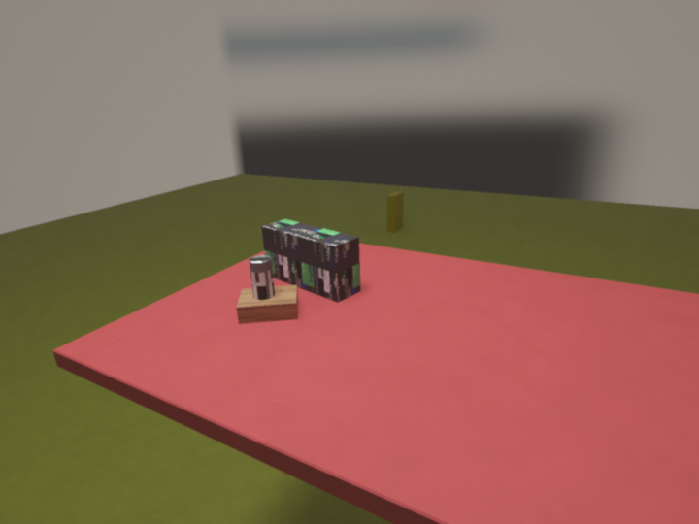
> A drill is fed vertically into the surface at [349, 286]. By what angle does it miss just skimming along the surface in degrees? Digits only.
0
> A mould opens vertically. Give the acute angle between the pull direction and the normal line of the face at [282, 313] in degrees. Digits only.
90
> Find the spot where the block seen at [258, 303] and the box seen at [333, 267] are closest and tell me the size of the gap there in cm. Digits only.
3.6
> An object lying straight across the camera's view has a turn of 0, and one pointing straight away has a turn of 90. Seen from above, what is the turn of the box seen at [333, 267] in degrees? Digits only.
43
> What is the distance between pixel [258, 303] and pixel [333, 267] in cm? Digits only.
13.7
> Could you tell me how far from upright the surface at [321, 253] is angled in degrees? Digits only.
0
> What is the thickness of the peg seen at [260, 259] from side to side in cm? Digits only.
3.5
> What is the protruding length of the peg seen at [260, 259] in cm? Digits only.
6.4
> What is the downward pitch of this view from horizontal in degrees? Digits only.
21
